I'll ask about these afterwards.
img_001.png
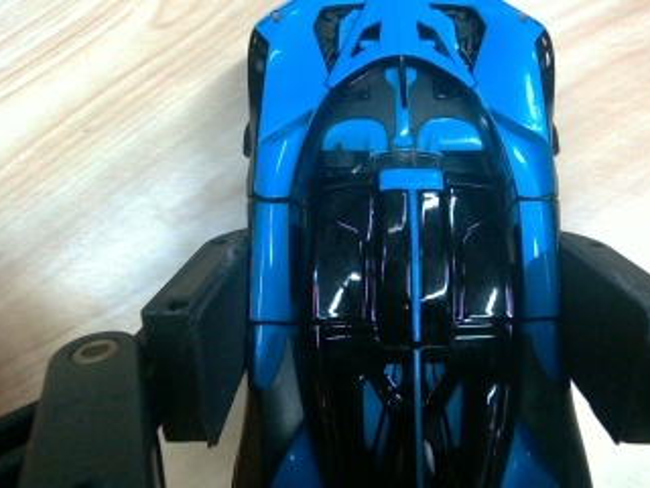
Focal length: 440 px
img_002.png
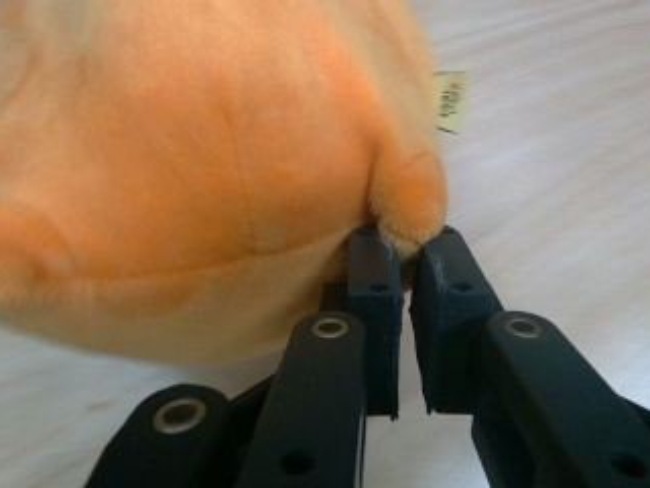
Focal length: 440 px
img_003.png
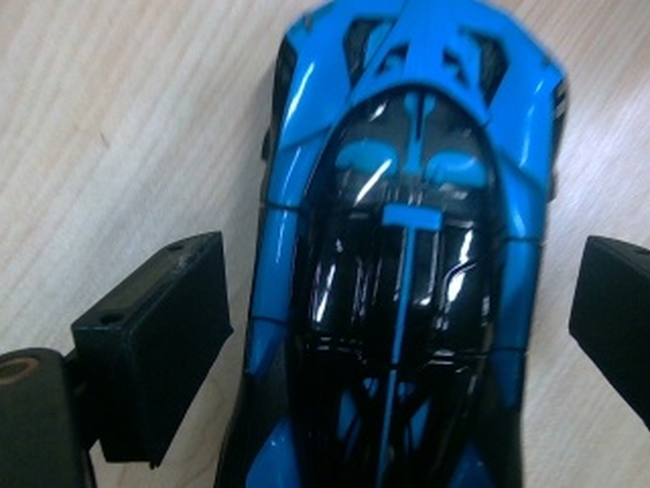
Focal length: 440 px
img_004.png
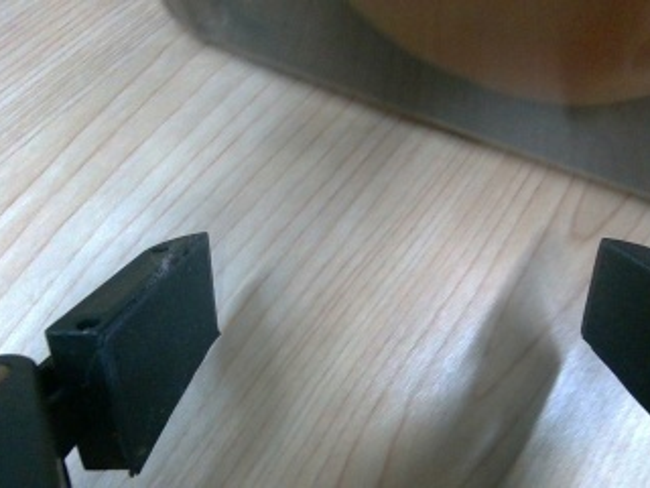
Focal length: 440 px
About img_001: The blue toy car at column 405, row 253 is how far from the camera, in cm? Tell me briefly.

It's roughly 7.6 cm from the lens.

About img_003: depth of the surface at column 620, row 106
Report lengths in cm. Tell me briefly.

Maybe 11.9 cm.

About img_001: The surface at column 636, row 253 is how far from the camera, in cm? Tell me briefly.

Close to 12.5 cm.

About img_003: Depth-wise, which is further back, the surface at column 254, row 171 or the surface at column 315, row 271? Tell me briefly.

I'd go with the surface at column 254, row 171.

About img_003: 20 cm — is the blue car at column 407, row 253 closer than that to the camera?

yes

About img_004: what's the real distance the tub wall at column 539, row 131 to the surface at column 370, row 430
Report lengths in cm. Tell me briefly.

I get 9.1 cm.

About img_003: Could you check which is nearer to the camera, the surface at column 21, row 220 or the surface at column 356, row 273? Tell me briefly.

Going with the surface at column 356, row 273.

